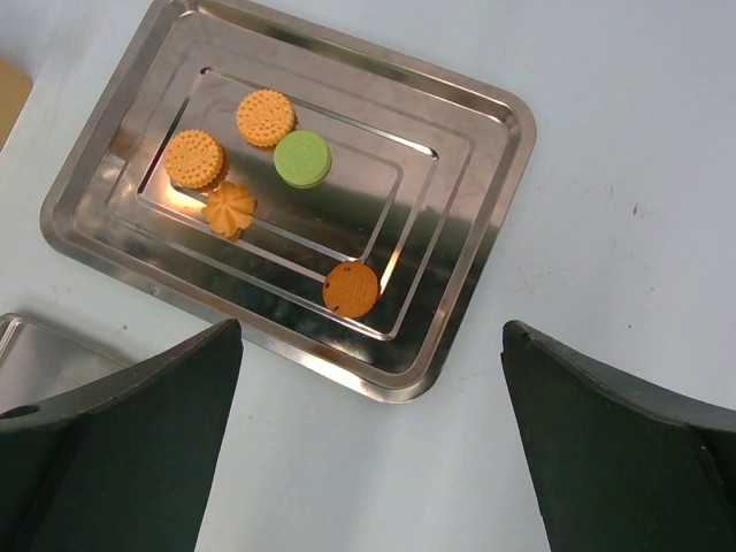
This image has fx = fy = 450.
> What's the minimum gripper opening that fits around the orange cookie at (351, 290)?
1.6 in
> What distance separates the small steel tray at (432, 144) from the camera?
14.2 in
> In this picture, how far from the camera is the orange cookie at (351, 290)?
13.3 in
